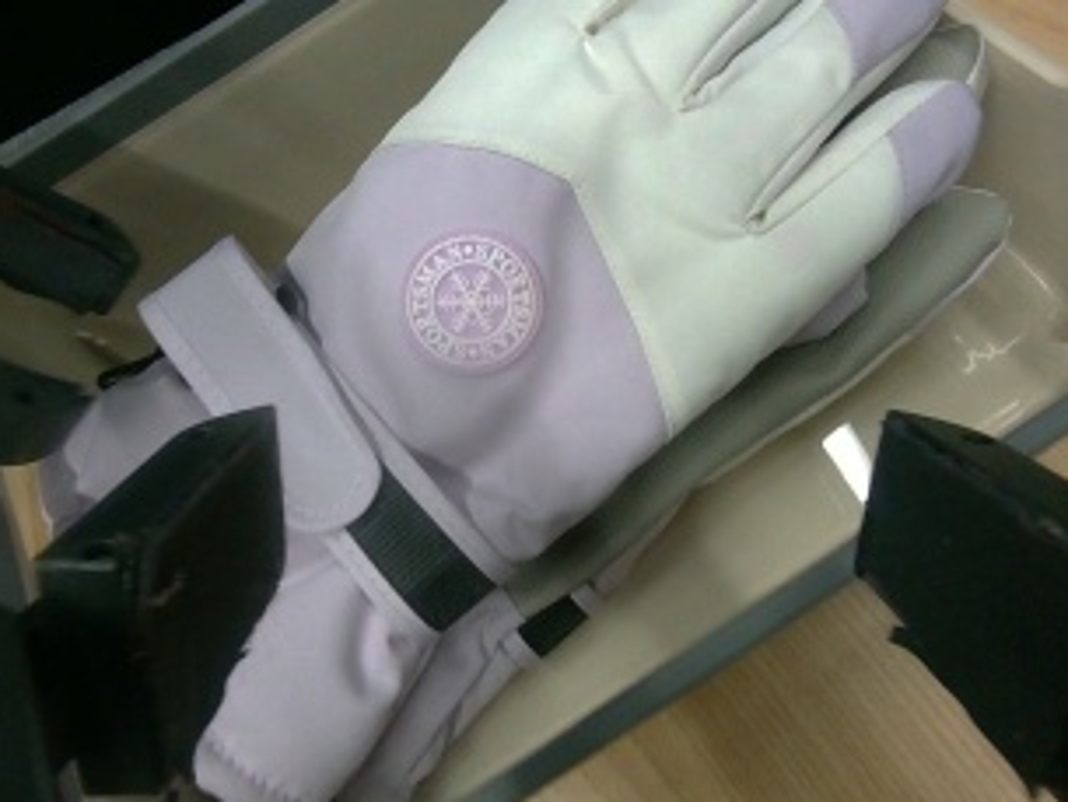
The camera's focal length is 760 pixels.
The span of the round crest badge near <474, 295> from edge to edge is 2.8 cm.
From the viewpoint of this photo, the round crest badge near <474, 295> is 16.2 cm away.
